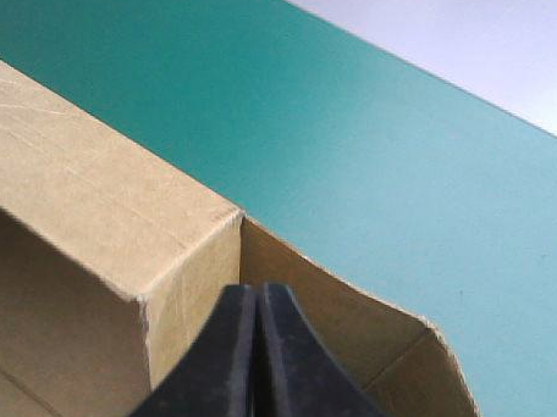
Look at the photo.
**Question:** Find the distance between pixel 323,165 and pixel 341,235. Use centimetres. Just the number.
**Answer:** 7.5

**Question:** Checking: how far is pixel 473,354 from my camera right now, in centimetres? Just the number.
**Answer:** 49.2

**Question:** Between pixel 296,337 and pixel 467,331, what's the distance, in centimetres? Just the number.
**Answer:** 43.6

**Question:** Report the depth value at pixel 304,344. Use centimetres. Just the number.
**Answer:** 9.6

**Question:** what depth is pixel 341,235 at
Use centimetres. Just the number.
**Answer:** 53.1

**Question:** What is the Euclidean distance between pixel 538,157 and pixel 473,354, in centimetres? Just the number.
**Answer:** 22.1

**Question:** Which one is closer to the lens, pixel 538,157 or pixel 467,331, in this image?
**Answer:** pixel 467,331

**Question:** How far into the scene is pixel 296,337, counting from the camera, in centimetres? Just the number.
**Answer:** 9.8

